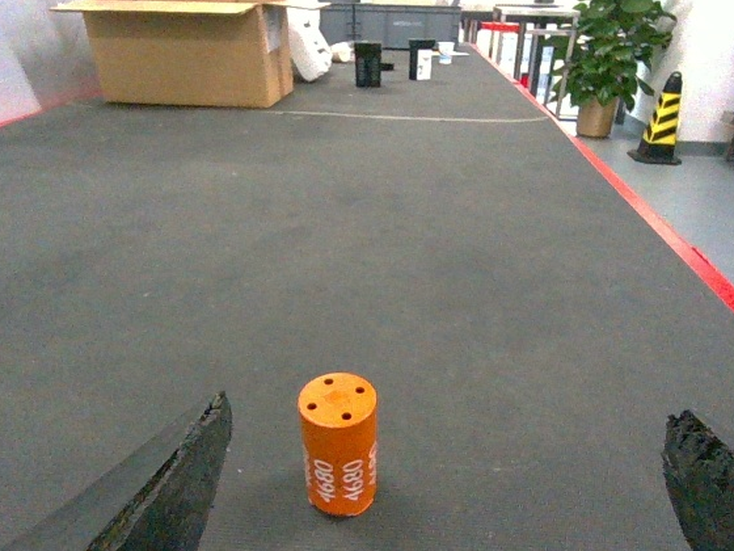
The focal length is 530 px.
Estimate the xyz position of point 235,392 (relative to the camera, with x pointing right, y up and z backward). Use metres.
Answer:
(-0.107, -0.096, -0.424)

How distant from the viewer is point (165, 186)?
2.872 ft

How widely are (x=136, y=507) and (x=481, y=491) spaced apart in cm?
31.2

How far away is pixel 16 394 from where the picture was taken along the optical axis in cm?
42.4

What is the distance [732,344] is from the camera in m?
0.487

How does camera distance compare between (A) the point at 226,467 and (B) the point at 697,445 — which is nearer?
(B) the point at 697,445

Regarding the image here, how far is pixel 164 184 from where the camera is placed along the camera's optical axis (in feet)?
2.915

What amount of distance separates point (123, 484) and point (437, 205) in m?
0.765

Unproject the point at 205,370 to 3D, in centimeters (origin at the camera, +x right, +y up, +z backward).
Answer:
(-13.9, -8.2, -45.0)

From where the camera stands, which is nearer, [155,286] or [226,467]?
[226,467]

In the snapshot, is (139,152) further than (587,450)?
Yes

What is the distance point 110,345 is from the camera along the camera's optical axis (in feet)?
1.581

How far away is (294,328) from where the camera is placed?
50.5 cm

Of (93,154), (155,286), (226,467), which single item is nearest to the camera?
(226,467)

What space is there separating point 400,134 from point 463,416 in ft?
2.957

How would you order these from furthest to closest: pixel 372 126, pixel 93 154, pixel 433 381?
pixel 372 126, pixel 93 154, pixel 433 381

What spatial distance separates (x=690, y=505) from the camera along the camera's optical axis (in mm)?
87

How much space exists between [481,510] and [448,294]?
0.275 m

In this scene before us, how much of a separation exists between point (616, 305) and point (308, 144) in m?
0.744

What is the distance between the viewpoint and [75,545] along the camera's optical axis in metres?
0.061

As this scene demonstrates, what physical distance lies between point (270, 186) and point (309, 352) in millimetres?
476

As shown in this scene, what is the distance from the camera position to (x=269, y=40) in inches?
54.59

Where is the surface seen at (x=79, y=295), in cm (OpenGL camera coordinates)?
(-30.8, -2.2, -56.2)
